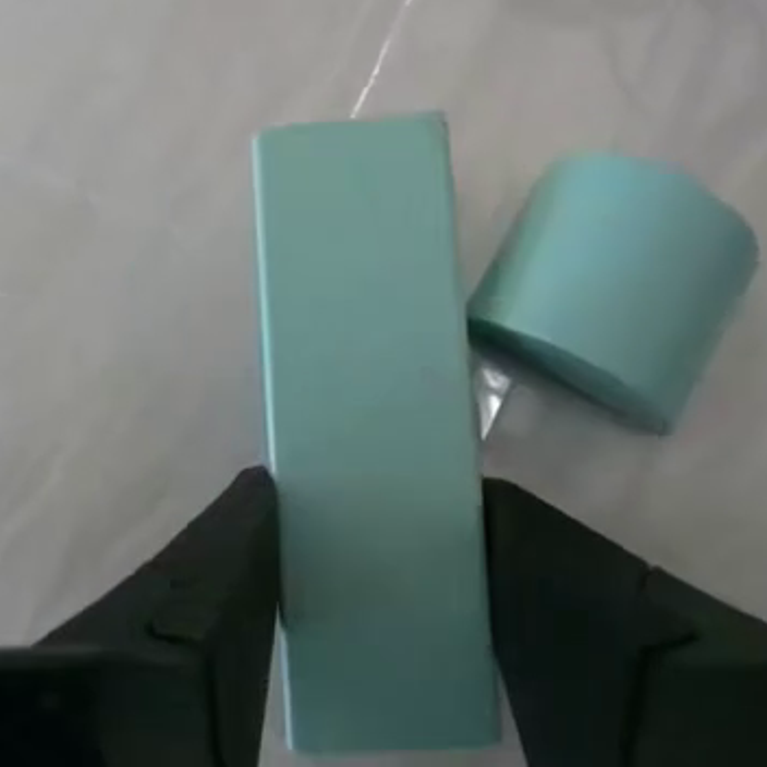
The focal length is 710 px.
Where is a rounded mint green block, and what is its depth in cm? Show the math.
Position in the image: (615, 288)
Edges: (518, 222), (720, 333)
Apparent span = √((720 - 518)² + (333 - 222)²) = 230 px
Physical span ≈ 3.1 cm
Distance from the camera = focal length · physical span / apparent span = 710 · 3.1 / 230 = 9.6 cm
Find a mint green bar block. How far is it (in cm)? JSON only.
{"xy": [354, 375], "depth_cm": 9.6}
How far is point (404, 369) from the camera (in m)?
0.095
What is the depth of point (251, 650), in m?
0.077
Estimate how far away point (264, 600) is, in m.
0.083
